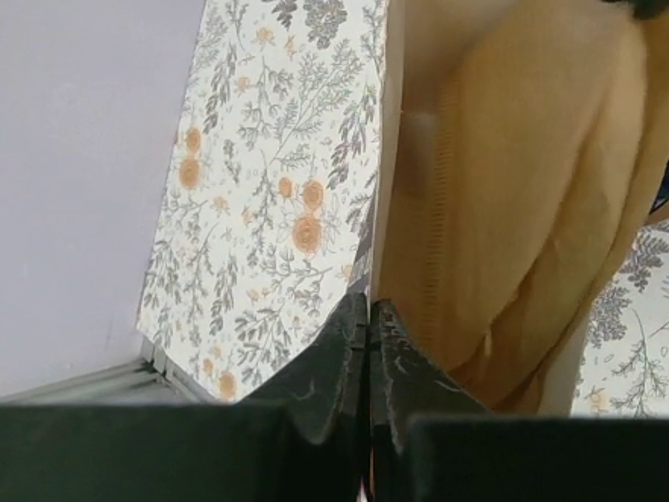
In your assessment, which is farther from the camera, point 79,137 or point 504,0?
point 79,137

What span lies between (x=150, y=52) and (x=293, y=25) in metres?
0.176

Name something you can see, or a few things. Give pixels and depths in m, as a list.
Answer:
- filter packet (419, 44): 0.160 m

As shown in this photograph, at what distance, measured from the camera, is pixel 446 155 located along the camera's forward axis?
0.155 m

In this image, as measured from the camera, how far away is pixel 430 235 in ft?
0.502

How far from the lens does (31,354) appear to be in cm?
72.1

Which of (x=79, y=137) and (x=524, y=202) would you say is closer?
(x=524, y=202)

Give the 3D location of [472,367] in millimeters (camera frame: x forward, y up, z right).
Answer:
(144, -29, 34)

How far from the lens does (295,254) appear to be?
0.623 m

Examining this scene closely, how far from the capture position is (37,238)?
2.180 ft

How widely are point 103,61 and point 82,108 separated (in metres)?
0.055

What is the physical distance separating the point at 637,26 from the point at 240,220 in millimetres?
585

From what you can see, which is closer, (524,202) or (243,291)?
(524,202)

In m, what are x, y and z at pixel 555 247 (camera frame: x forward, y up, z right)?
(0.132, 0.001, 0.051)

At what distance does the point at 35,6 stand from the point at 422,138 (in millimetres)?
541

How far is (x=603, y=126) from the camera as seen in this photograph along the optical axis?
0.121 m

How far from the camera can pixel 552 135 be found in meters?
0.129

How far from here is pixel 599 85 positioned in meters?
0.119
